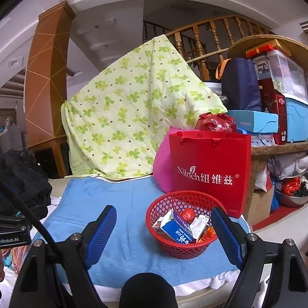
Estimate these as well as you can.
What's the camera's distance to the red paper bag at (x=209, y=170)?
Options: 1020 mm | 2066 mm | 504 mm | 4181 mm
504 mm

Relative to the camera, is the clover-print quilt at (x=132, y=106) farther off than the blue-and-white carton at (x=178, y=231)?
Options: Yes | No
Yes

Hey, which is nearer the camera, the pink cushion at (x=162, y=166) or the point at (x=208, y=62)?
Options: the point at (x=208, y=62) | the pink cushion at (x=162, y=166)
the pink cushion at (x=162, y=166)

i need the depth for the point at (x=72, y=172)
Options: 611 mm | 278 mm | 1342 mm | 2951 mm
1342 mm

